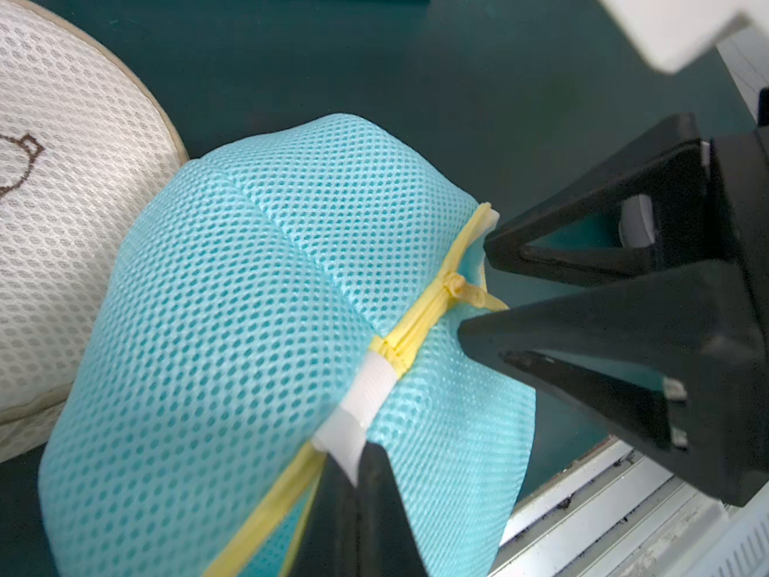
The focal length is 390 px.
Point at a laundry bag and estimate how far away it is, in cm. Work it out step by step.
Pixel: (300, 272)
Edge pixels: (286, 130), (286, 555)
Size in pixels = 555 − 130 = 425 px
True size ≈ 11.8 cm
Distance = focal length × true size ÷ size in pixels = 390 × 11.8 ÷ 425 = 10.8 cm
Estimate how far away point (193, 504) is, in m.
0.090
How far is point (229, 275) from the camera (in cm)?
10.9
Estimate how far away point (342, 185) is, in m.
0.134
